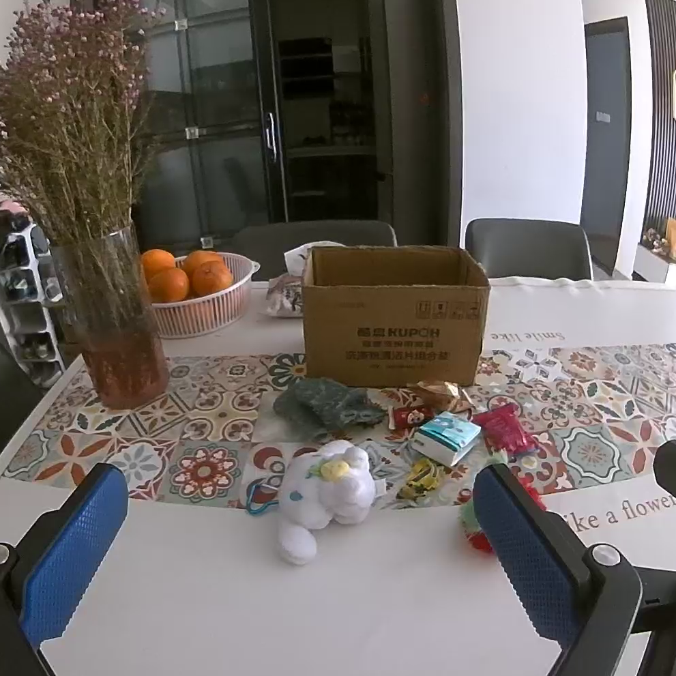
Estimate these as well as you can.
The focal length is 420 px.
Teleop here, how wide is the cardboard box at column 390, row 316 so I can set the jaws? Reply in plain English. The width across the cardboard box at column 390, row 316 works out to 0.228 m.
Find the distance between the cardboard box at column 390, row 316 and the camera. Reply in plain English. Looking through the camera, the cardboard box at column 390, row 316 is about 0.501 m away.
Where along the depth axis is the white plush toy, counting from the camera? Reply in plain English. The camera sees the white plush toy at a depth of 0.361 m.
